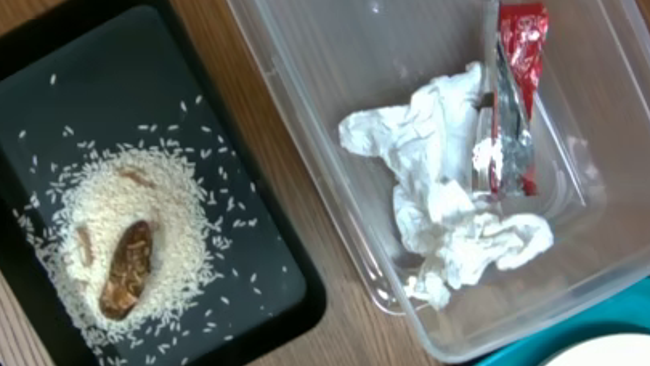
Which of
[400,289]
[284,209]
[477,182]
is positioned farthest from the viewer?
[284,209]

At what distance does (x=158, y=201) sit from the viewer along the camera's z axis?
0.365m

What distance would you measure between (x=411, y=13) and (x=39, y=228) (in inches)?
12.38

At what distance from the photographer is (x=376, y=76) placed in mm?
393

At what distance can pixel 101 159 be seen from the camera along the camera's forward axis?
0.363 meters

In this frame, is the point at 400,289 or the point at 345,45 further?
the point at 345,45

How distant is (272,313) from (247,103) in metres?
0.157

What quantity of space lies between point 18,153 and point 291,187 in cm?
20.1

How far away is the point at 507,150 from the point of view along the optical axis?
0.356m

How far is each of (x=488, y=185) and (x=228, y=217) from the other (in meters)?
0.179

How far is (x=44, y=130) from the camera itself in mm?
358

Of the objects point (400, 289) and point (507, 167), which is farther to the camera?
point (507, 167)

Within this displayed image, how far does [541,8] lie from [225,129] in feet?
0.733

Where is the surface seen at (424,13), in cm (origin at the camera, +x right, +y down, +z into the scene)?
(7.1, -12.3, 39.8)

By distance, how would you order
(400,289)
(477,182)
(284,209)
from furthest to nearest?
(284,209)
(477,182)
(400,289)

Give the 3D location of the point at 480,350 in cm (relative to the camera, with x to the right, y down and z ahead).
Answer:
(8.5, 9.3, 29.5)

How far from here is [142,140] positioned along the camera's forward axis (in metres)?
0.368

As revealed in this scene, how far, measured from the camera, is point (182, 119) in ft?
1.222

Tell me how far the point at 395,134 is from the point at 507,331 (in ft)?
0.452

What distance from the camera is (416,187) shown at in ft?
1.168

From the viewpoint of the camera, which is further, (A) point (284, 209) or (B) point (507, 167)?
(A) point (284, 209)

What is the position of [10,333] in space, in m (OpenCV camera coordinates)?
(-0.234, 0.112, 0.357)

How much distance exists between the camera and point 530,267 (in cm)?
40.6
